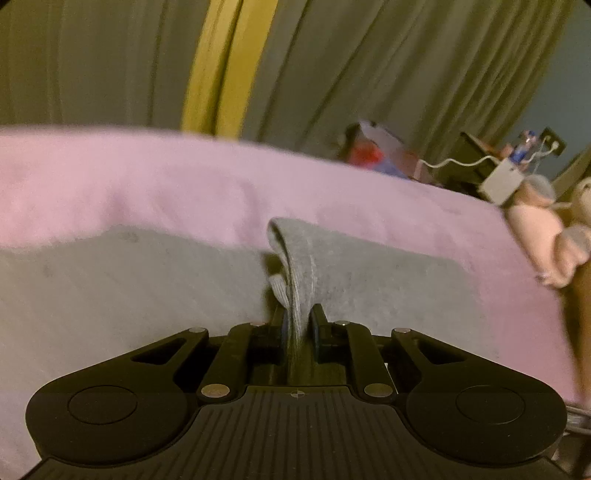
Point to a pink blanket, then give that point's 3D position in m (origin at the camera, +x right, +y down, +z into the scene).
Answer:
(185,185), at (-0.129, -0.072, 0.298)

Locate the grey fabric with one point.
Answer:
[296,259]

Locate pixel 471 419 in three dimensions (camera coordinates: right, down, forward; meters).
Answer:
(0.039, 0.039, 0.045)

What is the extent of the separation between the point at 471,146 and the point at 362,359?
1491mm

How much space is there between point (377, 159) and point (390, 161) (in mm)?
58

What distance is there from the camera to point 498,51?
0.815 metres

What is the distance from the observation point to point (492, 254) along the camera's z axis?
436 millimetres

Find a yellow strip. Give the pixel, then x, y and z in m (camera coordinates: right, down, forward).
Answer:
(214, 67), at (-0.290, -0.632, 0.799)

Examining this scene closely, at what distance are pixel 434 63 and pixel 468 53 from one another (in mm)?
209

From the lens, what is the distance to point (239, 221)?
0.952 ft

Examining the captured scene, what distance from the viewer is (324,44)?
831mm

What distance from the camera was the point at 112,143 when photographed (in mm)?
306

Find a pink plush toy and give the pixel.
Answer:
(547, 236)

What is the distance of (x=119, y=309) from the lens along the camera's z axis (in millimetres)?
173

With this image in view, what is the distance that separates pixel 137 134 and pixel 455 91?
4.330 feet

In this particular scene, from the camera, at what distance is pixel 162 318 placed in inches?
7.28

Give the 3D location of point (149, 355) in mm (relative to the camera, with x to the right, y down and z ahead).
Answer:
(-47, 34, 74)

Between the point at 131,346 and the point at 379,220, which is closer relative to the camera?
the point at 131,346

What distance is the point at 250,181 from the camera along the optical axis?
34.2 centimetres

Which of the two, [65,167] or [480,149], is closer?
[65,167]

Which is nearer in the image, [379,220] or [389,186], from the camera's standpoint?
[379,220]
